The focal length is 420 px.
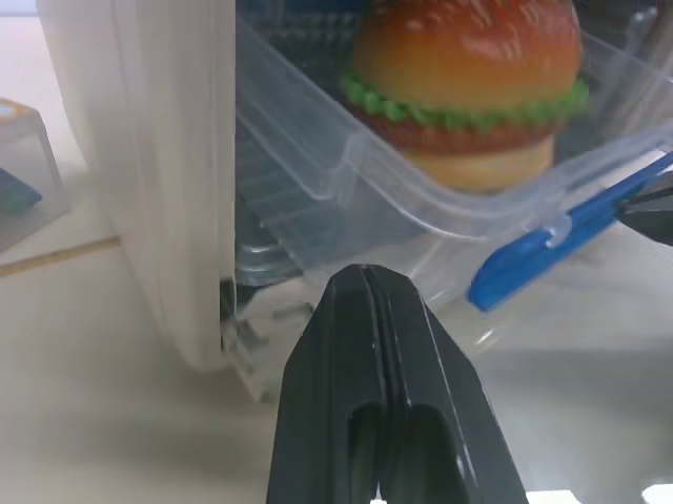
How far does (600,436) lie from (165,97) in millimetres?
198

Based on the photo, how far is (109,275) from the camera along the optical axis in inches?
7.86

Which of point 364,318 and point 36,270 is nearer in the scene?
point 364,318

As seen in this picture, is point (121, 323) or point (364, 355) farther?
point (121, 323)

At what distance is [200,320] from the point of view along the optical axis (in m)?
0.131

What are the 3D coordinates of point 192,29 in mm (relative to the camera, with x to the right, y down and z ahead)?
(-26, -41, 75)

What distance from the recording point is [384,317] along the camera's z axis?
7.1 cm

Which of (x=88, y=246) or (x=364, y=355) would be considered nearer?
(x=364, y=355)

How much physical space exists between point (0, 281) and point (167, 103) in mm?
169

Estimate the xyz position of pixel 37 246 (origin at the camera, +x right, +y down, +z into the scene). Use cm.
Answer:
(-14.6, -0.4, 20.0)

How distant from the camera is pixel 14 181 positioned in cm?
18.3

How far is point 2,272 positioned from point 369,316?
199 millimetres

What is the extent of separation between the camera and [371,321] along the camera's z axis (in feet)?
0.230

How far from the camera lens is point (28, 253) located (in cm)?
19.7

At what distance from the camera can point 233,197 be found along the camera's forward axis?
0.098 metres

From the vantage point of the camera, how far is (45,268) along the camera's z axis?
200 millimetres

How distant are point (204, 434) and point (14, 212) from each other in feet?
0.451

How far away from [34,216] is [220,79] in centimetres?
17.4

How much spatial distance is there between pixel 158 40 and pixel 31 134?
15.2cm

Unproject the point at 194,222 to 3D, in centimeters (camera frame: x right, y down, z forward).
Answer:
(-3.4, -0.8, 10.0)

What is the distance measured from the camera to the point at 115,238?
0.211 metres

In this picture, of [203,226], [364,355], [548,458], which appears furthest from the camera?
[548,458]

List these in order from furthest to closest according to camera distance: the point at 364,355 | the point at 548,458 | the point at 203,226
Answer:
the point at 548,458 > the point at 203,226 > the point at 364,355
